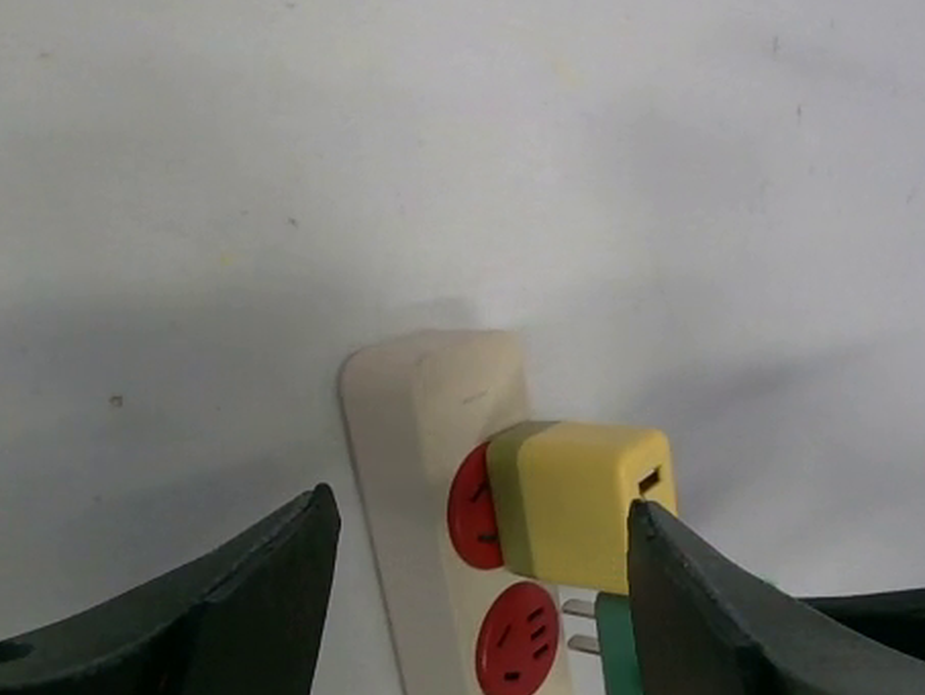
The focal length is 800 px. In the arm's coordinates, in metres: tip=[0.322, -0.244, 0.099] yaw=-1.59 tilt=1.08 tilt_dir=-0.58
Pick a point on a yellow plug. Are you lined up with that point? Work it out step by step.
Yellow plug: pixel (566, 479)
Going straight down, the gripper lands at: (263, 473)
Error right in the picture: about 0.051 m
Error up in the picture: about 0.000 m
Picture right, in the arm's axes = (cos(yaw), sin(yaw)) = (cos(-1.59), sin(-1.59)) = (-0.019, -1.000)
Picture up, in the arm's axes = (-sin(yaw), cos(yaw)) = (1.000, -0.019)
Move = error right * picture right + error up * picture up = 0.051 * (-0.019, -1.000) + 0.000 * (1.000, -0.019) = (-0.001, -0.051) m
New position = tip + move = (0.322, -0.244) + (-0.001, -0.051) = (0.321, -0.295) m
Distance to move = sqrt((-0.001)^2 + (-0.051)^2) = 0.051 m
Lined up (within 0.02 m)? 0.051 >= 0.02, so no
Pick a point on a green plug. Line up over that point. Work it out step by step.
Green plug: pixel (611, 616)
Going straight down, the gripper lands at: (263, 473)
Error right in the picture: about 0.069 m
Error up in the picture: about -0.038 m
Picture right, in the arm's axes = (cos(yaw), sin(yaw)) = (cos(-1.59), sin(-1.59)) = (-0.019, -1.000)
Picture up, in the arm's axes = (-sin(yaw), cos(yaw)) = (1.000, -0.019)
Move = error right * picture right + error up * picture up = 0.069 * (-0.019, -1.000) + (-0.038) * (1.000, -0.019) = (-0.039, -0.068) m
New position = tip + move = (0.322, -0.244) + (-0.039, -0.068) = (0.283, -0.312) m
Distance to move = sqrt((-0.039)^2 + (-0.068)^2) = 0.078 m
Already lined up (within 0.02 m)? 0.078 >= 0.02, so no
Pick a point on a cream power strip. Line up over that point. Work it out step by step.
Cream power strip: pixel (425, 397)
Going straight down, the gripper lands at: (263, 473)
Error right in the picture: about 0.030 m
Error up in the picture: about 0.021 m
Picture right, in the arm's axes = (cos(yaw), sin(yaw)) = (cos(-1.59), sin(-1.59)) = (-0.019, -1.000)
Picture up, in the arm's axes = (-sin(yaw), cos(yaw)) = (1.000, -0.019)
Move = error right * picture right + error up * picture up = 0.030 * (-0.019, -1.000) + 0.021 * (1.000, -0.019) = (0.020, -0.030) m
New position = tip + move = (0.322, -0.244) + (0.020, -0.030) = (0.342, -0.274) m
Distance to move = sqrt(0.020^2 + (-0.030)^2) = 0.036 m
Already lined up (within 0.02 m)? 0.036 >= 0.02, so no
